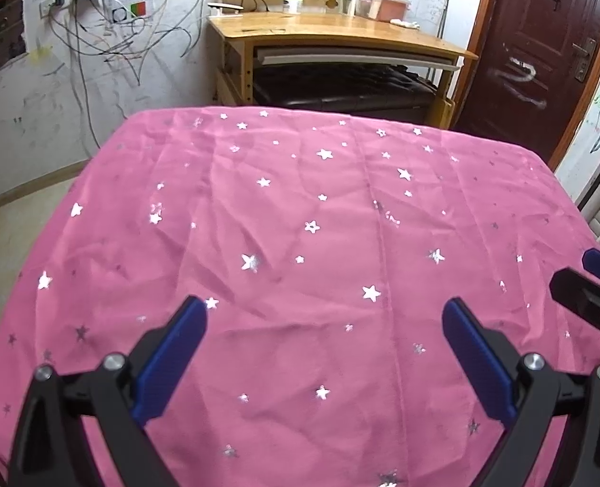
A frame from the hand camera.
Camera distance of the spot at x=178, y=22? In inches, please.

39.1 in, roughly.

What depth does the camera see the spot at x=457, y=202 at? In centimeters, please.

23.3 cm from the camera.

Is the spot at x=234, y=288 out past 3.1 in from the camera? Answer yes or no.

yes

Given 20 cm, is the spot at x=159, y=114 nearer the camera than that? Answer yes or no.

no

